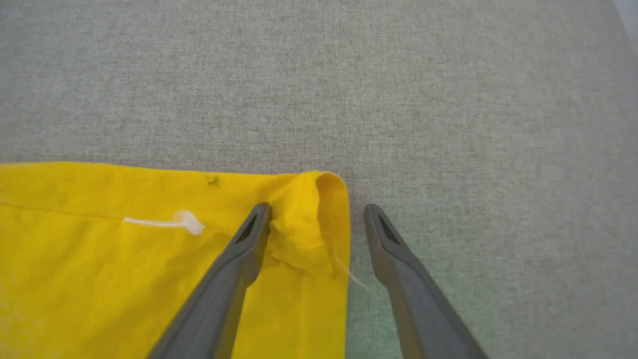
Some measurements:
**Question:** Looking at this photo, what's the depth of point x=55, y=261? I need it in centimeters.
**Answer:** 9

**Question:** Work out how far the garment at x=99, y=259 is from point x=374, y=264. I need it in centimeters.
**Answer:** 11

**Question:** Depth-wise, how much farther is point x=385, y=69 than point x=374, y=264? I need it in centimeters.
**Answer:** 3

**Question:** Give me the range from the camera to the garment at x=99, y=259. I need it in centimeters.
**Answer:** 9

